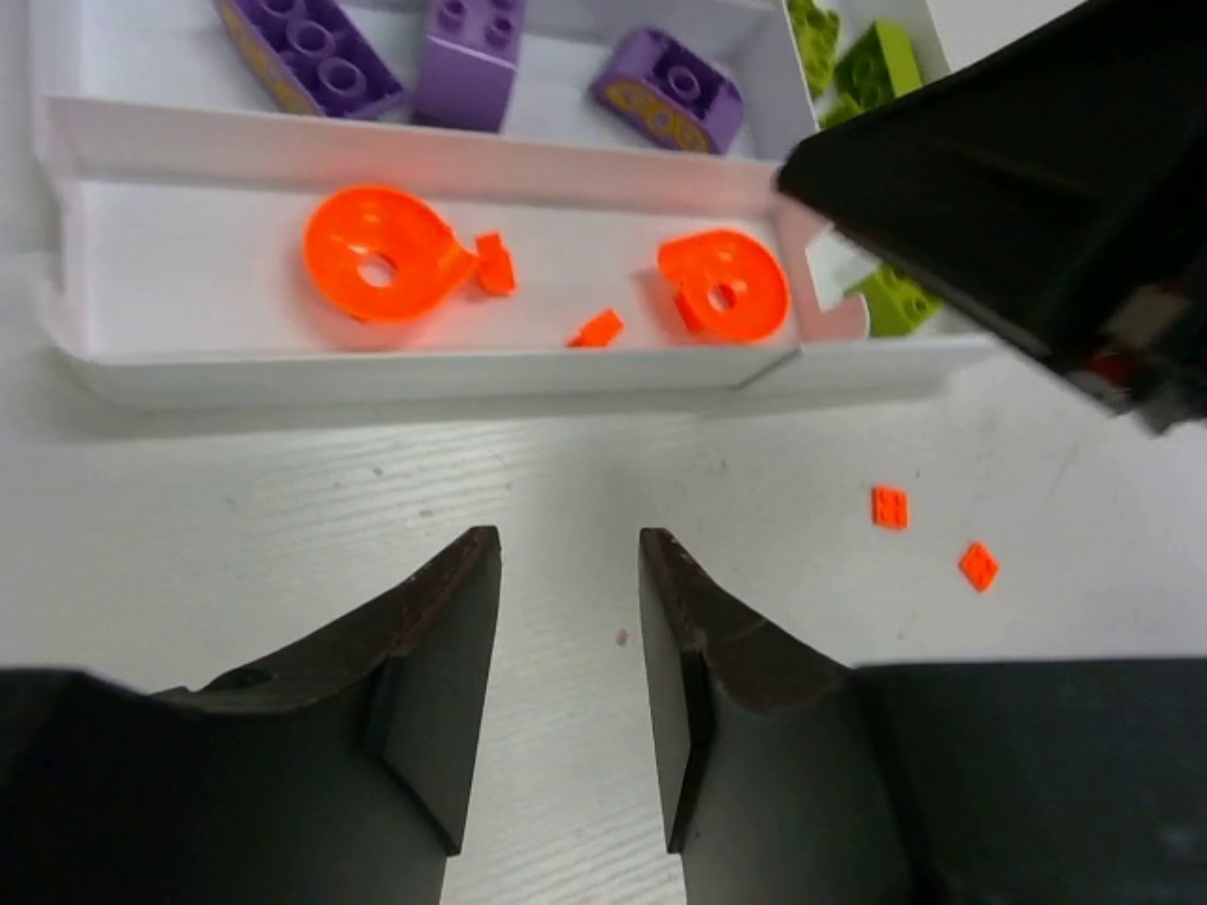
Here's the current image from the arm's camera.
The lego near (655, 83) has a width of 39 mm.
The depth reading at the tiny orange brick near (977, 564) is 322 mm.
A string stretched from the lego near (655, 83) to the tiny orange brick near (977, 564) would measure 246 mm.
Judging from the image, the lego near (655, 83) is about 59 mm long.
